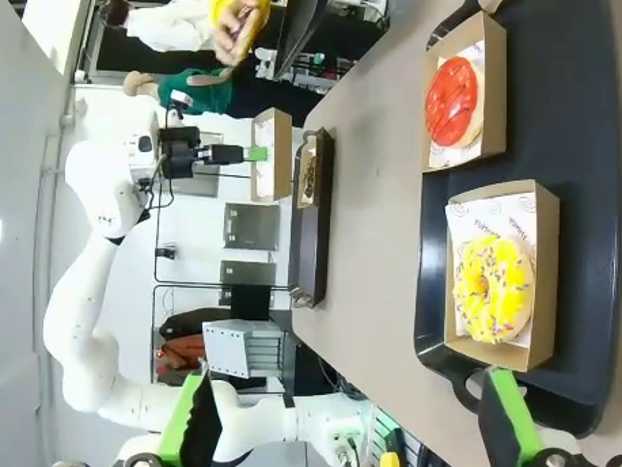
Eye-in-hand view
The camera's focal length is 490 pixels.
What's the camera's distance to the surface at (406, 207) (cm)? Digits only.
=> 65.7
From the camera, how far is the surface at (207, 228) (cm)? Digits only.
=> 472.0
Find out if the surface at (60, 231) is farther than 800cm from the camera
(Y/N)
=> N
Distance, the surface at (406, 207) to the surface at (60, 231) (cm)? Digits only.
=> 451.1
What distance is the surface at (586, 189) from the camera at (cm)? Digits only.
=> 32.6
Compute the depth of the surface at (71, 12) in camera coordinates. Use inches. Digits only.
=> 159.5
